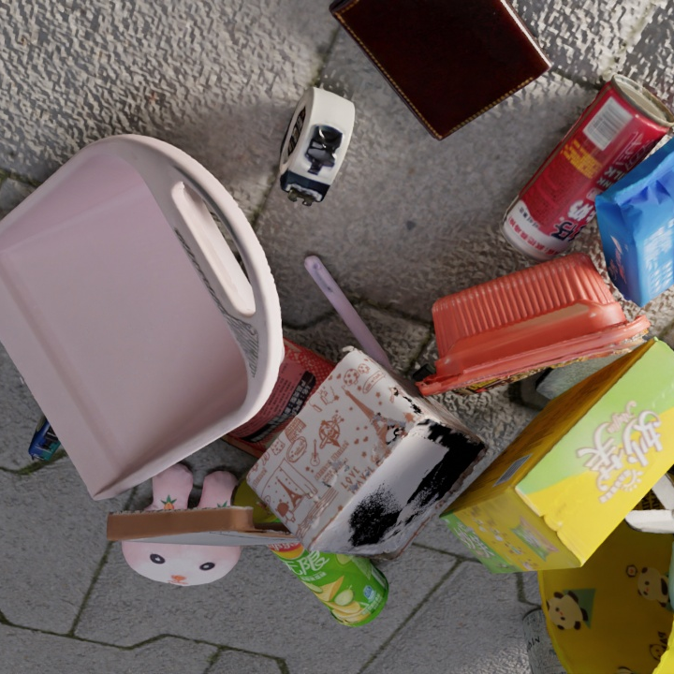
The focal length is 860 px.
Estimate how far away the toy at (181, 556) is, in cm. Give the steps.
Edges: (181, 463), (181, 585)
Physical span across the line of sight: about 12.4 cm
Span in pixels = 585 - 463 = 122 px
Depth = focal length * physical span / span in pixels = 860 * 12.4 / 122 = 87.4 cm
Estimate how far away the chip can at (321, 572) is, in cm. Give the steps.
Edges: (243, 479), (375, 618)
Physical span across the line of sight: about 19.6 cm
Span in pixels = sqrt((375 - 243)^2 + (618 - 479)^2) = 192 px
Depth = focal length * physical span / span in pixels = 860 * 19.6 / 192 = 87.8 cm
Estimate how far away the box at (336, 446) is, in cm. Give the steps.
Edges: (117, 540), (373, 359)
Physical span across the line of sight: about 24.6 cm
Span in pixels = sqrt((373 - 117)^2 + (540 - 359)^2) = 314 px
Depth = focal length * physical span / span in pixels = 860 * 24.6 / 314 = 67.4 cm
